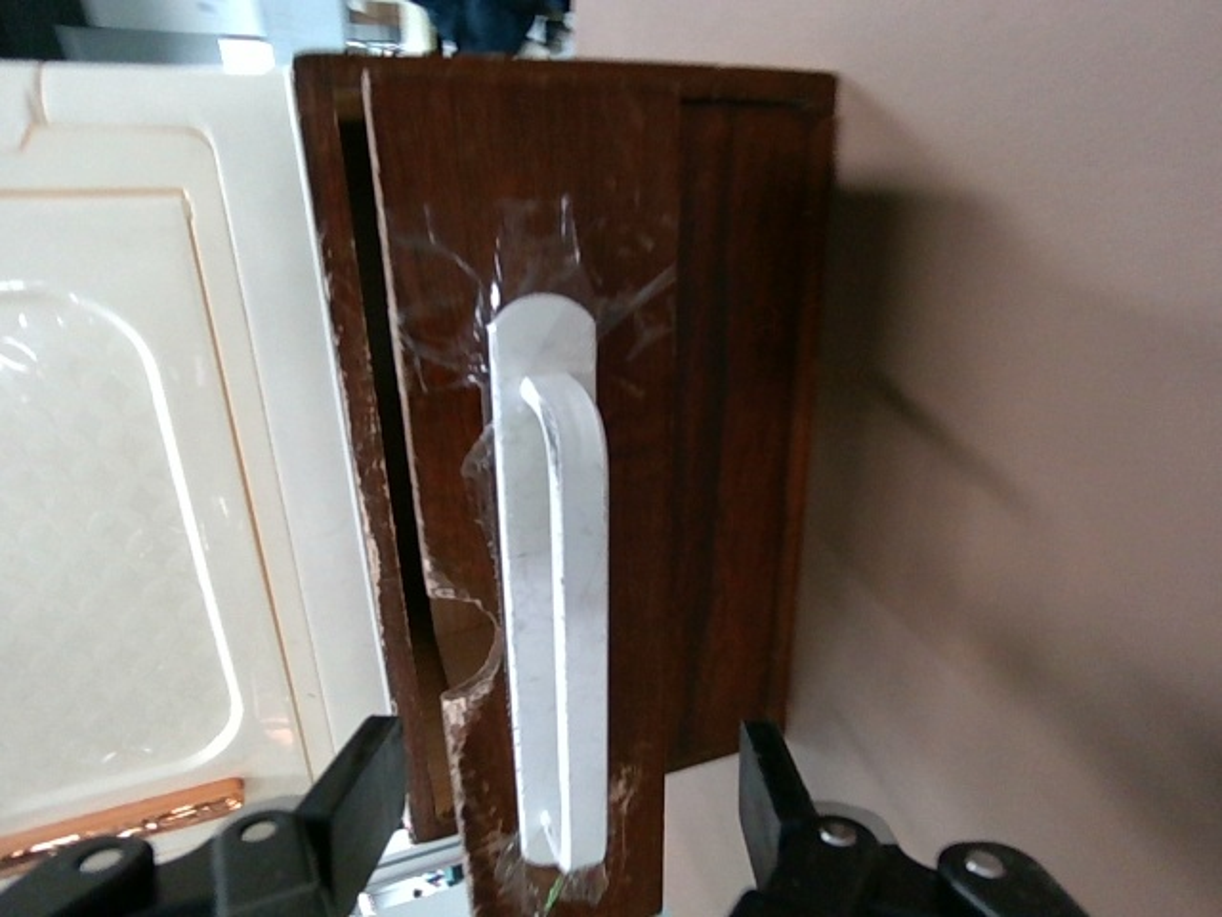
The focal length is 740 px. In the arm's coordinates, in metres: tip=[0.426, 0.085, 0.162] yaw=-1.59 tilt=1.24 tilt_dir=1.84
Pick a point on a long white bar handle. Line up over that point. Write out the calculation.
Long white bar handle: at (548, 575)
Spot straight below the gripper: (1127, 558)
Gap right in the image ≈ -0.055 m
Gap up in the image ≈ -0.001 m
Image right, in the arm's axes = (cos(yaw), sin(yaw)) = (cos(-1.59), sin(-1.59)) = (-0.019, -1.000)
Image up, in the arm's axes = (-sin(yaw), cos(yaw)) = (1.000, -0.019)
Move = gap right × image right + gap up × image up = -0.055 × (-0.019, -1.000) + (-0.001) × (1.000, -0.019) = (0.000, 0.055) m
Goal = tip + move = (0.426, 0.085) + (0.000, 0.055) = (0.426, 0.140) m
Distance to move = √(0.000² + 0.055²) = 0.055 m
Lined up before the move (within 0.02 m)? 0.055 ≥ 0.02, so no
